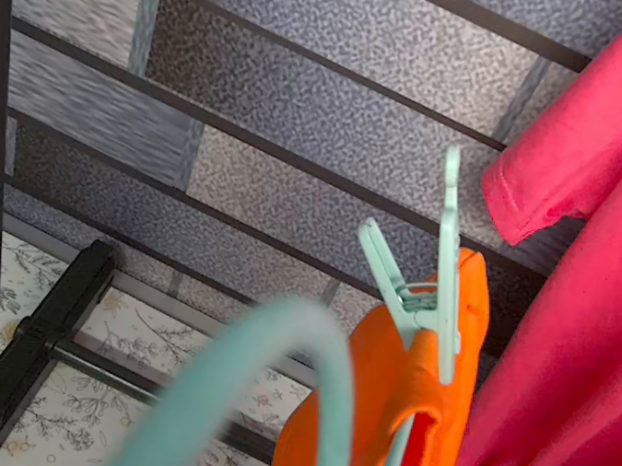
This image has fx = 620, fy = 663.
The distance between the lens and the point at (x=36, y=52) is fifty-six centimetres.
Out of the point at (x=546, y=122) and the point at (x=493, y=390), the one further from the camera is the point at (x=493, y=390).
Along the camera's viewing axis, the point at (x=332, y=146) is fifty-three centimetres out.
